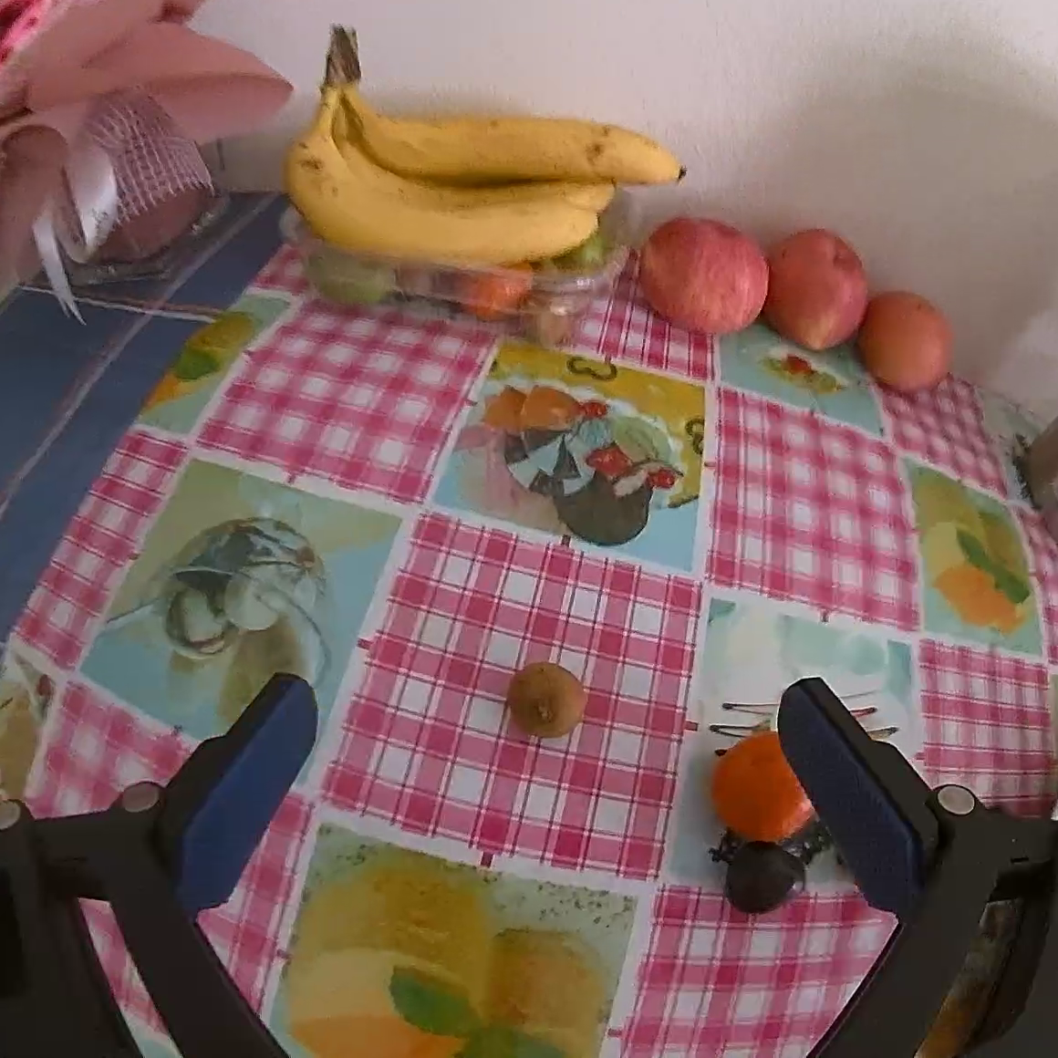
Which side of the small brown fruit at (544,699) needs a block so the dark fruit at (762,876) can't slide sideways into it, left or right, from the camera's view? right
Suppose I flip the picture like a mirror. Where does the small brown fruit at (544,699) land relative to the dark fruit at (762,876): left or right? right
